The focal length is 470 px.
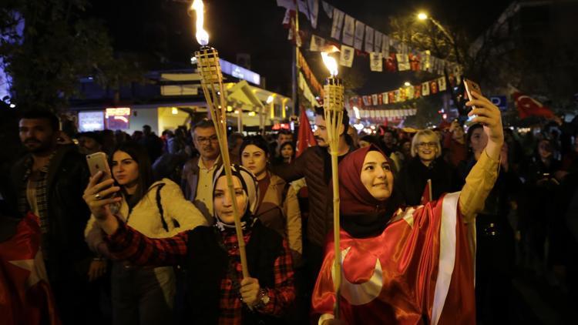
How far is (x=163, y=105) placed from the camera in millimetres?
25297

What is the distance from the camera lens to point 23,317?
2.56 meters

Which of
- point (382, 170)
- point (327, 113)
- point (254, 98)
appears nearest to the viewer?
point (327, 113)

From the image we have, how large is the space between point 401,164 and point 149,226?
564 centimetres

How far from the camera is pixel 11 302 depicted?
2484 millimetres

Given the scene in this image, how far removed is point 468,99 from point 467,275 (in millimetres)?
987

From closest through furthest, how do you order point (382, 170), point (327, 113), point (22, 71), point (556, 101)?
point (327, 113) < point (382, 170) < point (22, 71) < point (556, 101)

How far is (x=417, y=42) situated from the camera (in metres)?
21.9

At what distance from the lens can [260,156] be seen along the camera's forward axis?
486 centimetres

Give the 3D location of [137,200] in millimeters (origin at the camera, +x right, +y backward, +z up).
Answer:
(-1195, -3695, -301)

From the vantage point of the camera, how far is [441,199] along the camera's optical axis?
8.91 ft

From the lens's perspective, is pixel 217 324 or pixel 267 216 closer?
pixel 217 324

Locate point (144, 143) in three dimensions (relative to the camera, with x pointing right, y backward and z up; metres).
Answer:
(-3.50, -11.34, 0.46)

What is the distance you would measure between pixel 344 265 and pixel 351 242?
0.16 metres

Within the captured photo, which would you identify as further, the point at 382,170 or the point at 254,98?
the point at 254,98

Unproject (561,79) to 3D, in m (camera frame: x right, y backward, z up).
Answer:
(16.49, -28.34, 5.01)

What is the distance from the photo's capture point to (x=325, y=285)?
2807 mm

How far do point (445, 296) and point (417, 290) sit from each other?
184mm

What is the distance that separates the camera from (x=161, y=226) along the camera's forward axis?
3.67m

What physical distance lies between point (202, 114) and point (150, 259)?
28.1 meters

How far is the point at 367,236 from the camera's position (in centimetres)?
289

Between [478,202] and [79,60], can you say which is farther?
[79,60]

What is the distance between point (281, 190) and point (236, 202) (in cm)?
216
